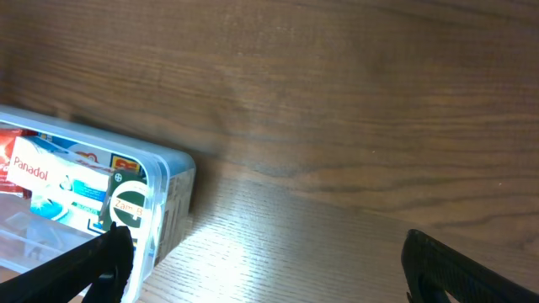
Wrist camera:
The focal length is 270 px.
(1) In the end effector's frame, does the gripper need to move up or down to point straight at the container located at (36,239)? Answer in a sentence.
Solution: Shift down.
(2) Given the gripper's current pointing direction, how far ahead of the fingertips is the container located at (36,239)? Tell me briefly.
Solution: About 6.9 inches along the axis.
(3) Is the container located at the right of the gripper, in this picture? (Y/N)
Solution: N
